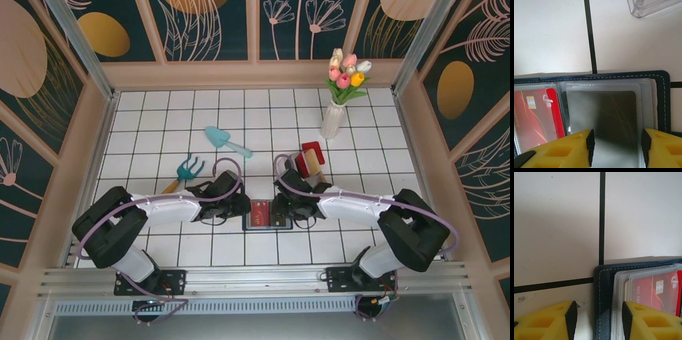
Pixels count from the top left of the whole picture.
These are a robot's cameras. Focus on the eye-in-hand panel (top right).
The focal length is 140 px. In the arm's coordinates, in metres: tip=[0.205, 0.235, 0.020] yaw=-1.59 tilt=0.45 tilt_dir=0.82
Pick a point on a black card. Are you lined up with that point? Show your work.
Black card: at (605, 112)
Going straight down, the gripper lands at: (622, 130)
Error right in the picture ≈ -0.013 m
Error up in the picture ≈ 0.013 m
Picture right, in the arm's axes = (cos(yaw), sin(yaw)) = (cos(-1.59), sin(-1.59)) = (-0.019, -1.000)
Picture up, in the arm's axes = (-sin(yaw), cos(yaw)) = (1.000, -0.019)
Move = error right × picture right + error up × picture up = -0.013 × (-0.019, -1.000) + 0.013 × (1.000, -0.019) = (0.013, 0.013) m
New position = tip + move = (0.205, 0.235) + (0.013, 0.013) = (0.218, 0.248) m
Length of the move = √(0.013² + 0.013²) = 0.018 m
Lined up (within 0.02 m)? 0.018 < 0.02, so yes
